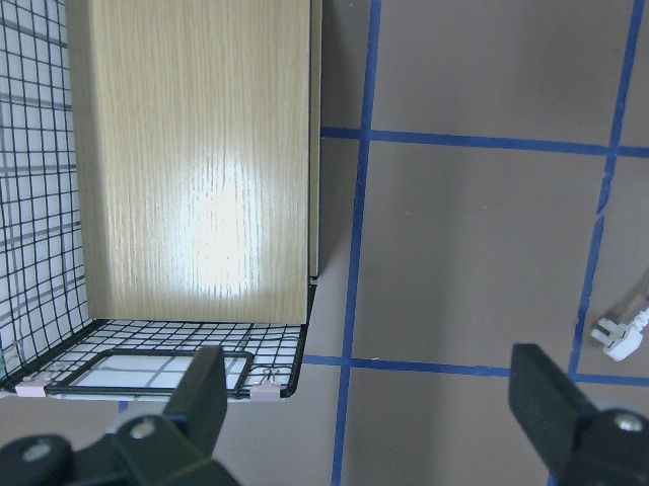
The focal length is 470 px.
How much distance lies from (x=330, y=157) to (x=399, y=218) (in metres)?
0.092

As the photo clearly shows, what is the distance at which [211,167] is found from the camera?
0.426 m

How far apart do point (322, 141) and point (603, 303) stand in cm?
33.0

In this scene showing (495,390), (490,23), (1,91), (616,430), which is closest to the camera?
(616,430)

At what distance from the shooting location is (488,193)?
0.471 m

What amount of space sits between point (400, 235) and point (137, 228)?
0.253 metres

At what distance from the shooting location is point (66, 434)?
1.644 feet

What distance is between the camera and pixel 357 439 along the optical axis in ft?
1.641

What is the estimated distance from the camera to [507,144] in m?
0.465

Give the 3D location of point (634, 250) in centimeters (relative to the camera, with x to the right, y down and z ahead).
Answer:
(31.0, 0.6, 47.3)

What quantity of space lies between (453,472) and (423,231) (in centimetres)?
26.1

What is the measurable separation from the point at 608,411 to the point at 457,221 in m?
0.384

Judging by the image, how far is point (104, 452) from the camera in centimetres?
9.8

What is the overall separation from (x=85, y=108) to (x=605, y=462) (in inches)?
18.07

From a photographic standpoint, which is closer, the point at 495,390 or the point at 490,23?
the point at 490,23

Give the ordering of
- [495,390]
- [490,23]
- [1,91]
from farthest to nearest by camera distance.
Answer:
[495,390]
[490,23]
[1,91]

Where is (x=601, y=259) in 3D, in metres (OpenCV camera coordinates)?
(0.278, 0.015, 0.475)

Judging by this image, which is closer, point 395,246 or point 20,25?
point 20,25

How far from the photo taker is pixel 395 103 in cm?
46.2

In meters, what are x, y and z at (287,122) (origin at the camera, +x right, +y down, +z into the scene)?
(-0.036, -0.113, 0.432)

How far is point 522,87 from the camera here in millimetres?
459

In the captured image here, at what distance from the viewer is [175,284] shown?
44.6cm

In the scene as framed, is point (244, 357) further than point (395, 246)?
No
